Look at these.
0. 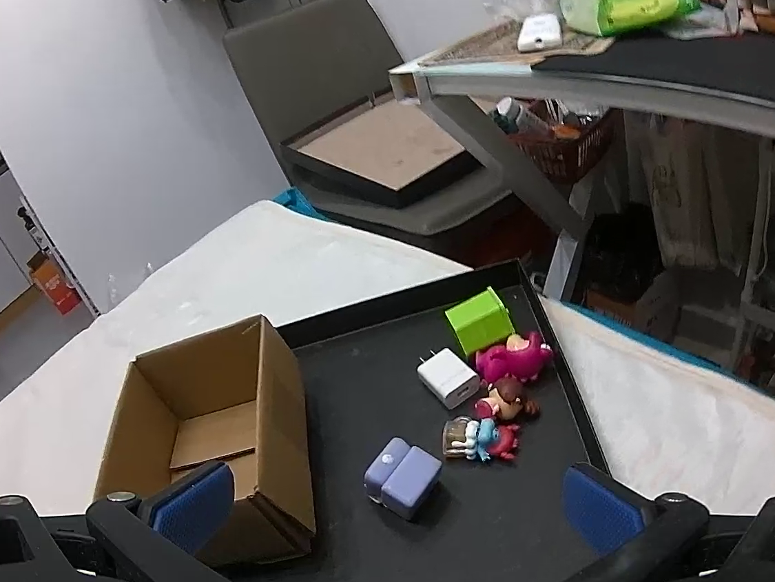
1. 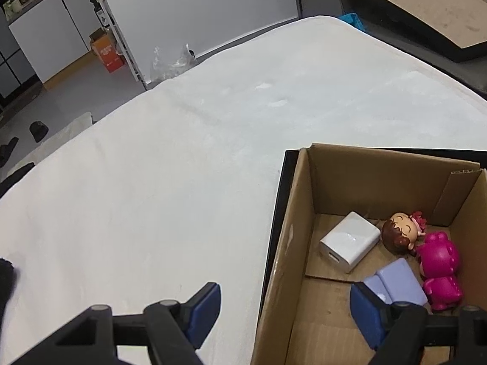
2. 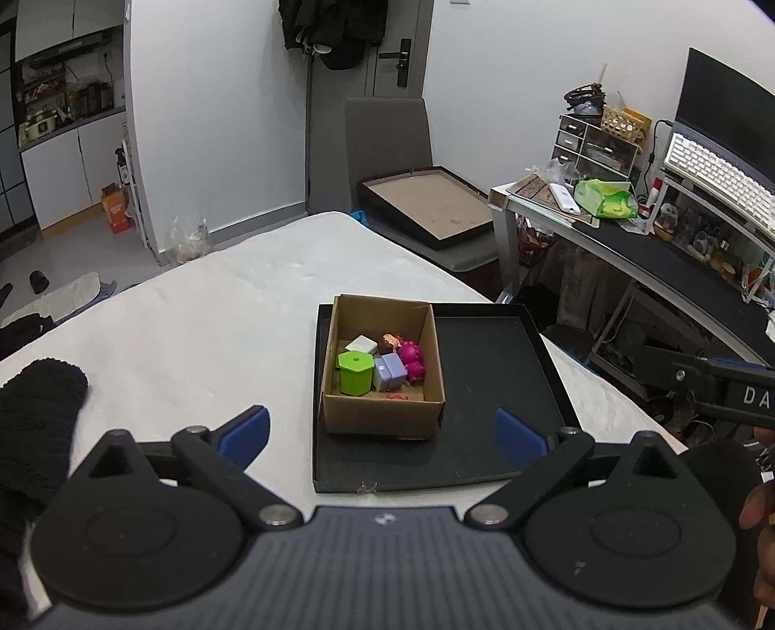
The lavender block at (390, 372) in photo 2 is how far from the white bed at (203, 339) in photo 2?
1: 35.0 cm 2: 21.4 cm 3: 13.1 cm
1
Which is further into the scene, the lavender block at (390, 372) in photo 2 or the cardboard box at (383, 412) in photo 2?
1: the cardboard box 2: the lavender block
2
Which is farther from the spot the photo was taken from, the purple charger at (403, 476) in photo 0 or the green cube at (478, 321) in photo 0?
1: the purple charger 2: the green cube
2
